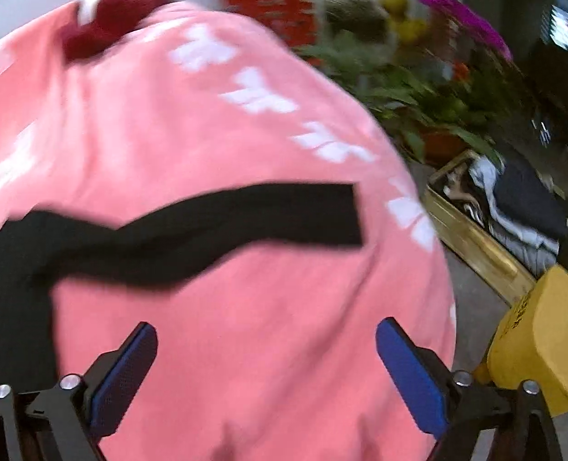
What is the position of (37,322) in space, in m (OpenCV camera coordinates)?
(-0.258, 0.095, 0.199)

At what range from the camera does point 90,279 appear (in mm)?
266

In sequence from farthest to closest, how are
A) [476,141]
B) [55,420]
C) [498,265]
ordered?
[498,265]
[476,141]
[55,420]

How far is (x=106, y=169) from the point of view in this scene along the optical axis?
41.4cm

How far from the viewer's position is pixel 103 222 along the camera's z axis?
336 mm

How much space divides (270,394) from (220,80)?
0.425 meters

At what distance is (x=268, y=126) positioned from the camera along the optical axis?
36.2 cm

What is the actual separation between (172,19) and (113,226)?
1.545 feet

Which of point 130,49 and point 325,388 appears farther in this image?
point 130,49

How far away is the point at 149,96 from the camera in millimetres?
382

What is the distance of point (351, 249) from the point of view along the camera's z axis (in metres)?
0.255

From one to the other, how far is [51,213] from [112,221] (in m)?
0.127

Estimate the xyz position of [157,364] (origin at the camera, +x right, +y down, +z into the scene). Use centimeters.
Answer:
(-11.0, 11.8, 21.0)

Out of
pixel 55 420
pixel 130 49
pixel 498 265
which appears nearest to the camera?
pixel 55 420

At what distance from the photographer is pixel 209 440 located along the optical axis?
166 millimetres

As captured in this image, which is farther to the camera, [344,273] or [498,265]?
[498,265]

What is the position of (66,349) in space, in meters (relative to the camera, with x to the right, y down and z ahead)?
(-0.220, 0.121, 0.204)

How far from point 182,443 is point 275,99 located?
1.437ft

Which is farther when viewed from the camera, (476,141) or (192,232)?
(476,141)

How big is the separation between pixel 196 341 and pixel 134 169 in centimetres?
26.9

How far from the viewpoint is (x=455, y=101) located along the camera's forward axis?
33.61 inches

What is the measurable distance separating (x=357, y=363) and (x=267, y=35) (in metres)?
0.553

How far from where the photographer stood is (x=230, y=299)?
0.772 ft
